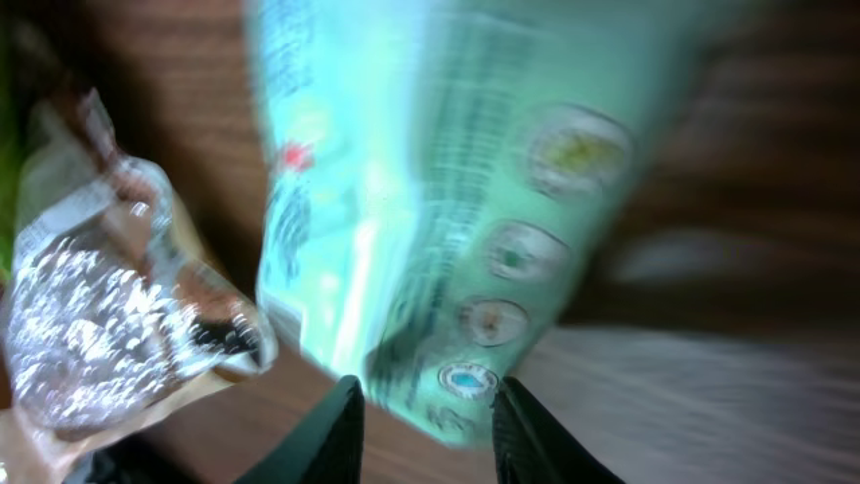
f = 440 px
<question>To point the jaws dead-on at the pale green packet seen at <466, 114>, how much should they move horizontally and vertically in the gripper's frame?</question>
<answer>Go 0.3 inches to the right and 2.3 inches up.</answer>
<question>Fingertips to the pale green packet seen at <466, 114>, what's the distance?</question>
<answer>2.4 inches from the fingertips.</answer>
